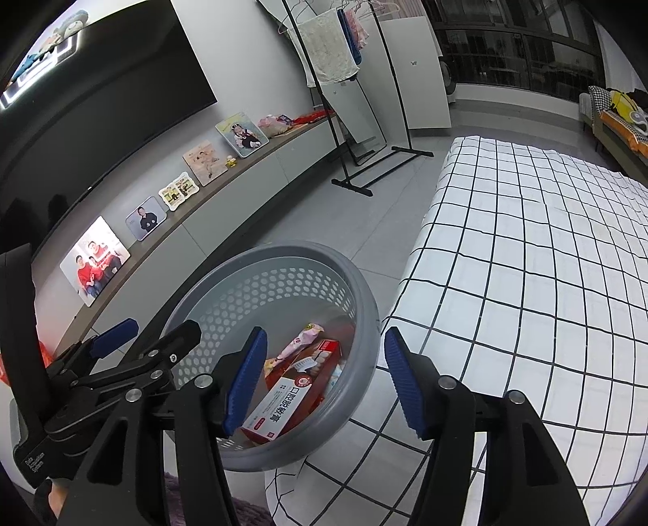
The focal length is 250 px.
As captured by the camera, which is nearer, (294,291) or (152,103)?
(294,291)

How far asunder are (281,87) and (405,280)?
5.127 ft

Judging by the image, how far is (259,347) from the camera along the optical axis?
0.352 feet

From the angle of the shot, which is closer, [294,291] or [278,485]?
[278,485]

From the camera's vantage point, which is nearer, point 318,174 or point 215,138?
point 215,138

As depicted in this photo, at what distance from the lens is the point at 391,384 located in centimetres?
17.1

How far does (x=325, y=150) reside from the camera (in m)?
1.270

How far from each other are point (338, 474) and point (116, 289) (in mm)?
917

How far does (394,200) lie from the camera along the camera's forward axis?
3.681 feet

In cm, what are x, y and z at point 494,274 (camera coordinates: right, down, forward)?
(16.6, -0.2, 20.4)

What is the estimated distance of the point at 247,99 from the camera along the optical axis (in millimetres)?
1076

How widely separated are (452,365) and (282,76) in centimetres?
171.3

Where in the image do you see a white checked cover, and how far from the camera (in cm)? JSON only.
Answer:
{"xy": [527, 263], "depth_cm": 19.6}

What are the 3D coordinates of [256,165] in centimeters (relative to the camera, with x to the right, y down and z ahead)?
(-30.2, -48.2, 97.9)

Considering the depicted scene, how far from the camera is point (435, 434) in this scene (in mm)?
59

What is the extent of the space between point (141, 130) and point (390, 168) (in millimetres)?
1349

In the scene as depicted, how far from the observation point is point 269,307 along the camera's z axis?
37.8 centimetres

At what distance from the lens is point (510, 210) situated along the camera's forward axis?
25.1 cm
